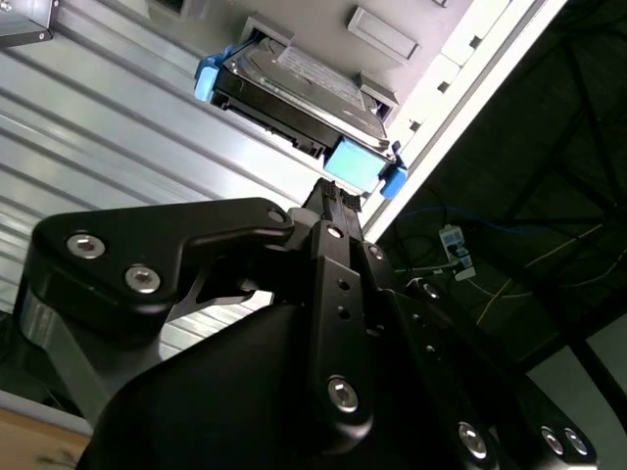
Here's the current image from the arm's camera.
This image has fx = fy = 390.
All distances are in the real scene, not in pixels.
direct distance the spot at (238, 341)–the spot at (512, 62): 0.341m
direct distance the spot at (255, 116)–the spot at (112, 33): 0.212m
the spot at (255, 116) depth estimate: 0.195m
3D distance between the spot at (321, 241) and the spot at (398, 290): 0.027m
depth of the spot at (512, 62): 0.315m
